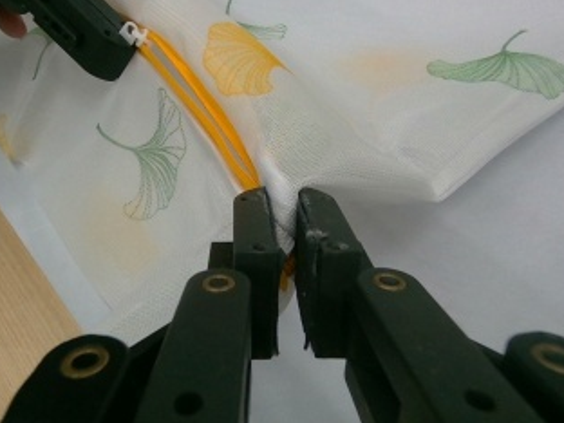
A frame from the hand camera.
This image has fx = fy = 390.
- Camera-to-spot at (216, 53) range? (in centimeters)
- Around 14.3cm.
- Please report the distance between the lens and the spot at (315, 145). (in centimeters)
- Around 12.3cm.
- depth from camera for the spot at (400, 96)
(in centimeters)
- Around 18.7cm.
- distance camera the spot at (13, 384)
(in centimeters)
- Around 18.3cm.
- depth of the spot at (257, 89)
(in centimeters)
- Around 13.2cm.
- How far does the spot at (241, 291) lie from the point of view of this shot? (in centimeters)
- Around 6.9cm.
